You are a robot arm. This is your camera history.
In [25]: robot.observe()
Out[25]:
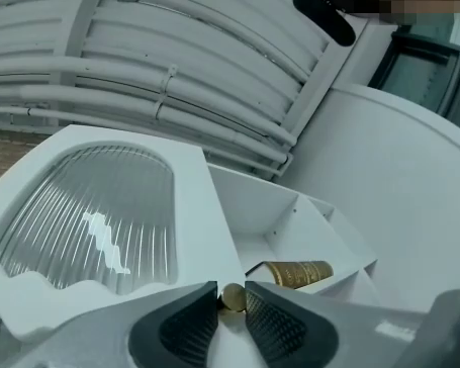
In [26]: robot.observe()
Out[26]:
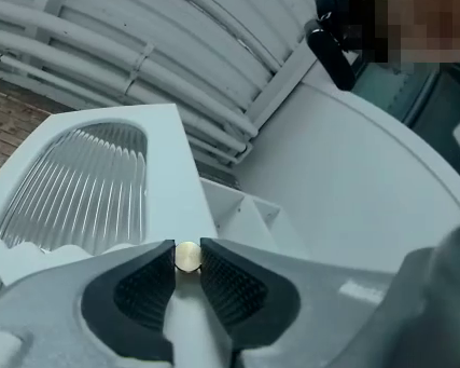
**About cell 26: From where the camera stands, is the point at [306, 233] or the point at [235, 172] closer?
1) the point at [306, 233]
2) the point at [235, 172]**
1

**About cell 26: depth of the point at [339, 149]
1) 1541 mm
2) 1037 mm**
2

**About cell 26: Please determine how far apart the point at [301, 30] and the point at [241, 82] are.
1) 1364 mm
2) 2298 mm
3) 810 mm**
3

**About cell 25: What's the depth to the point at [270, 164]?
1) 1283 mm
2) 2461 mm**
1

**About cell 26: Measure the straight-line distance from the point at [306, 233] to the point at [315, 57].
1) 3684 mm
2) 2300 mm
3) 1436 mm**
3

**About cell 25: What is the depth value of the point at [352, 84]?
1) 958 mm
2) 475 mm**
1

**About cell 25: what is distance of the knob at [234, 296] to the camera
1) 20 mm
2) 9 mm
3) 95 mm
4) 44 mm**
3

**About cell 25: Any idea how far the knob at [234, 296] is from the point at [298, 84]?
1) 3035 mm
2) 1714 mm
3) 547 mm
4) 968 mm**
2

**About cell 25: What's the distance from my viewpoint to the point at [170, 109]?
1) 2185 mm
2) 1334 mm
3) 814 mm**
3

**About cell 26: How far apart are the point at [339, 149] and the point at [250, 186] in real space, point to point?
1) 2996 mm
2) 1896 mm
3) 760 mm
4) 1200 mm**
3

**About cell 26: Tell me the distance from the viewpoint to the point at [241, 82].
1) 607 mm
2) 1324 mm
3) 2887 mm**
2

